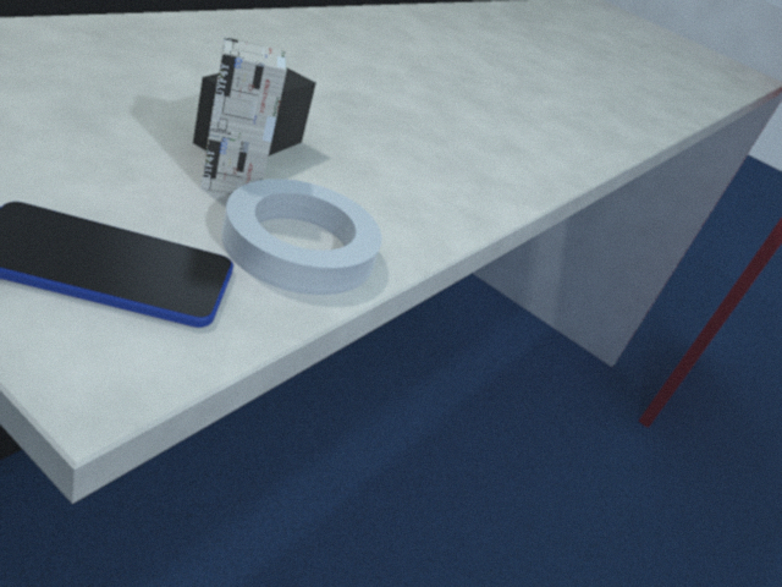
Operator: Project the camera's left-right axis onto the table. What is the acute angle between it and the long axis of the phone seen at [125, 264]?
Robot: 2°.
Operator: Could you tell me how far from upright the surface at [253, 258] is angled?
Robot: 0°.
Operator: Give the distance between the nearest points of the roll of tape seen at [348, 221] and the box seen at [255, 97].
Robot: 0.3 inches.
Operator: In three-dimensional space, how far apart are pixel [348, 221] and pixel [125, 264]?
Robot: 6.8 inches.
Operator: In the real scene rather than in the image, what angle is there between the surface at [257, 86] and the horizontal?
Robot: 90°.
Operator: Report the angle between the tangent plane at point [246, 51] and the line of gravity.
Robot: 90°.
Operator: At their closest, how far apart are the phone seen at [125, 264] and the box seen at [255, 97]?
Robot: 3.5 inches.
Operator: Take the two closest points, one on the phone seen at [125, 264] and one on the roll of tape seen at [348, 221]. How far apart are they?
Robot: 0.3 inches.
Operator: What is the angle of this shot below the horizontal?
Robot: 34°.
